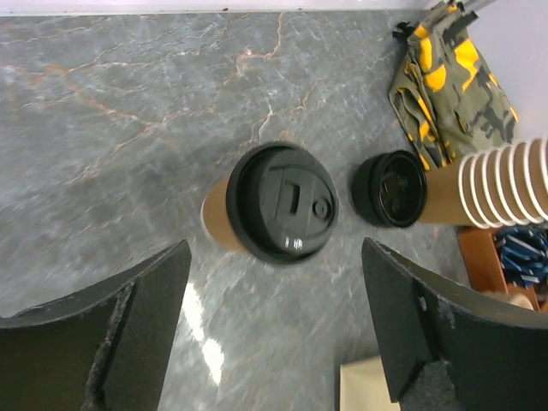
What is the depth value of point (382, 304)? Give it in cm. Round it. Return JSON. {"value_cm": 12}
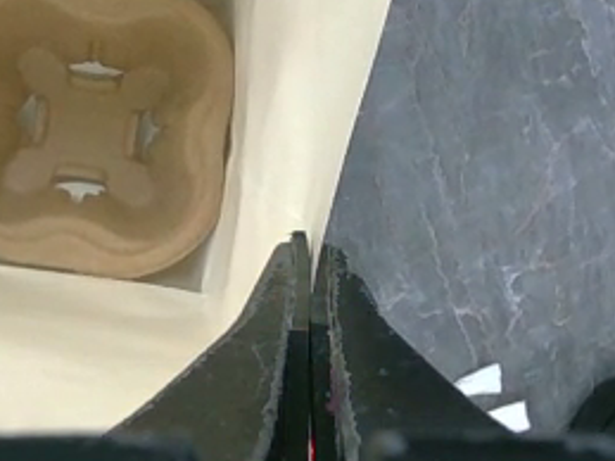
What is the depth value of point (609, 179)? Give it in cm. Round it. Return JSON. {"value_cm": 48}
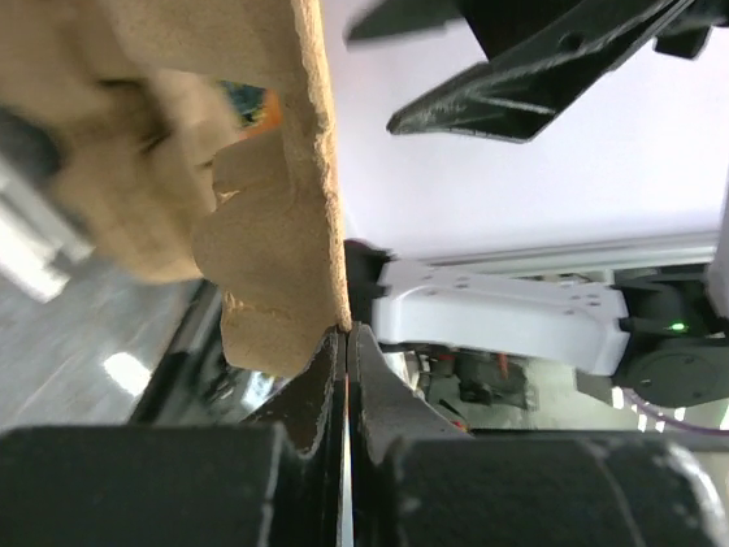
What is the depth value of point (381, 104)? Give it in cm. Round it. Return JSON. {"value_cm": 65}
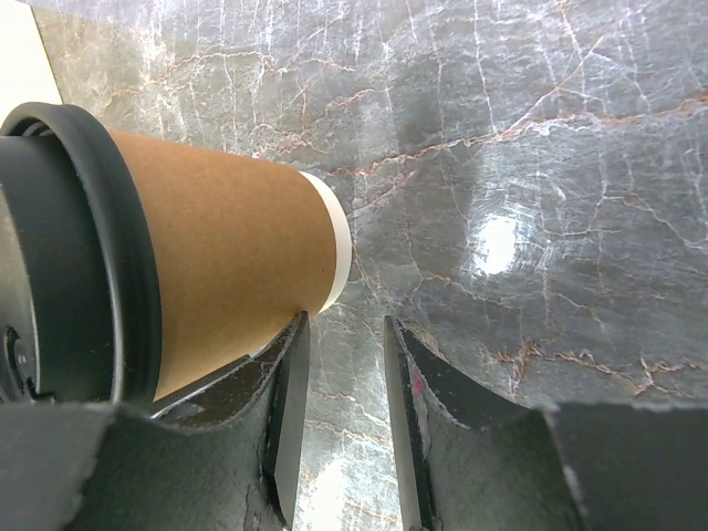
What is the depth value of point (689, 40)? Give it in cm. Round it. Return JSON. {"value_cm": 10}
